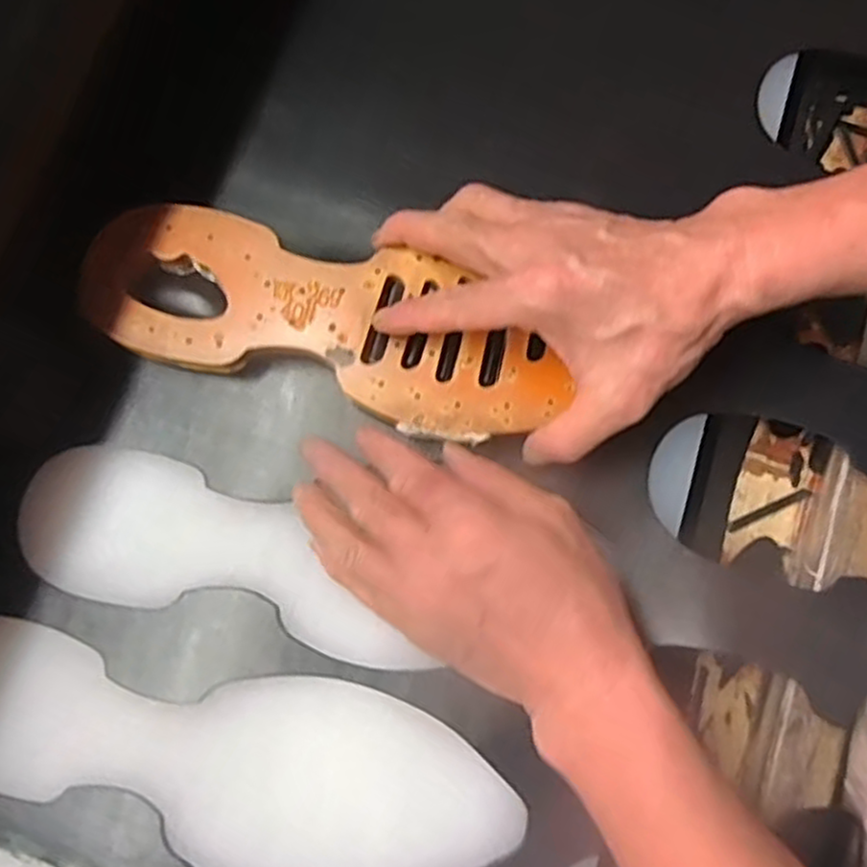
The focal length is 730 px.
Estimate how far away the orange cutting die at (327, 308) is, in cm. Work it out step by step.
Endpoints: (89, 248), (574, 389)
Real size: about 25.7 cm
Size in the image = sqrt((574 - 89)^2 + (389 - 248)^2) = 505 px
Distance = focal length * real size / size in the image = 730 * 25.7 / 505 = 37.2 cm
